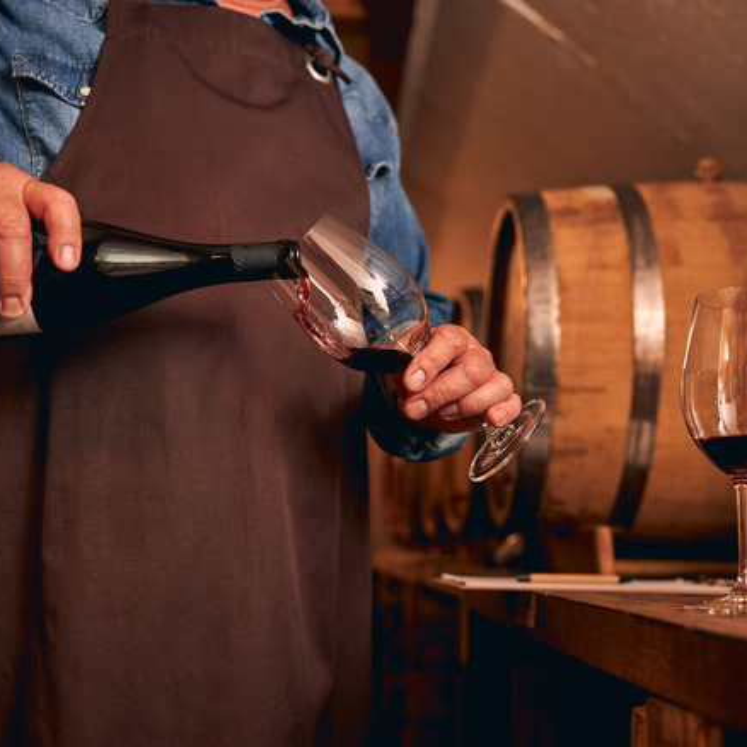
Verify: the paper on counter seen at [582, 587] has smaller depth from the camera than the wooden barrel seen at [630, 360].
(A) No (B) Yes
(B) Yes
How do the spot at pixel [563, 232] and the spot at pixel [159, 115] compare, which is closer to the camera?
(A) the spot at pixel [563, 232] (B) the spot at pixel [159, 115]
(B) the spot at pixel [159, 115]
Compute the depth of the spot at pixel [568, 357] in camera coordinates.
(A) 347 millimeters (B) 1184 millimeters (C) 2188 millimeters (D) 641 millimeters
(B) 1184 millimeters
How far is the spot at pixel [613, 495] from where the picture was taken?
(A) 4133 millimeters (B) 1199 millimeters (C) 2736 millimeters (D) 1811 millimeters
(B) 1199 millimeters
